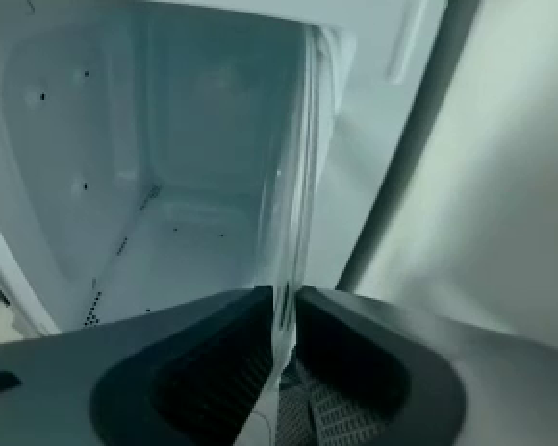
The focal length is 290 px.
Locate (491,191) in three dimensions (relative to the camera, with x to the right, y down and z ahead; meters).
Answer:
(0.072, -0.008, 0.086)

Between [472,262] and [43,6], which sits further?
[43,6]

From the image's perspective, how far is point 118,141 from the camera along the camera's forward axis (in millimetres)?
311

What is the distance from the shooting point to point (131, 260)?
13.01 inches

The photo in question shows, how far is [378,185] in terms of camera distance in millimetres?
119

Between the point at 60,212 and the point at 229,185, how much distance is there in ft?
0.785

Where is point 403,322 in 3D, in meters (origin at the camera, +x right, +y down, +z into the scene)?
(0.037, 0.031, 0.085)

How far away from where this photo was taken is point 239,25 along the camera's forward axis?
10.62 inches

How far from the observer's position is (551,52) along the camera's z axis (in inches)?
2.14

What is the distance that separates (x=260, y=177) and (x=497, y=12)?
36.3cm

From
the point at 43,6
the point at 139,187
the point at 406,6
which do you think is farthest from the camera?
the point at 139,187

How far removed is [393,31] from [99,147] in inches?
12.18

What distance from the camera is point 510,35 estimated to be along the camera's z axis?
66 millimetres

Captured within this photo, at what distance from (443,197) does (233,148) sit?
1.035ft

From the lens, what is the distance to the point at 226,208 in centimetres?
42.8

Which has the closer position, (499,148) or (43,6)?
(499,148)

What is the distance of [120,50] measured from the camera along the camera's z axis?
24.6cm

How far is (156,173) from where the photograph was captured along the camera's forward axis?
0.402 meters

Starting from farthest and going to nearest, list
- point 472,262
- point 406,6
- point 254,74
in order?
point 254,74 > point 472,262 > point 406,6

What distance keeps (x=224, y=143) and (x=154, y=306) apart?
219mm

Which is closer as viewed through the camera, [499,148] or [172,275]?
[499,148]

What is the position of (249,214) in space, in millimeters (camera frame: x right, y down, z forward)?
(-44, -12, 428)

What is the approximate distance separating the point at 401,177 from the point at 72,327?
294mm
